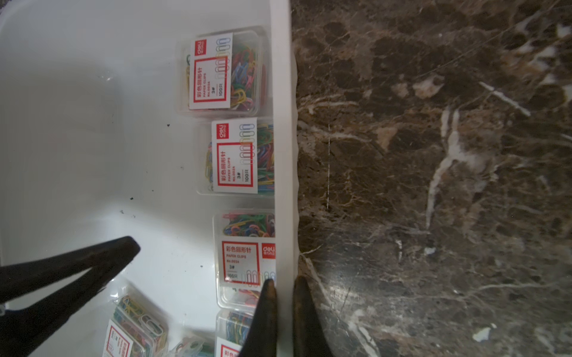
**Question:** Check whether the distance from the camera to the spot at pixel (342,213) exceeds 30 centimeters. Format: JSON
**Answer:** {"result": false}

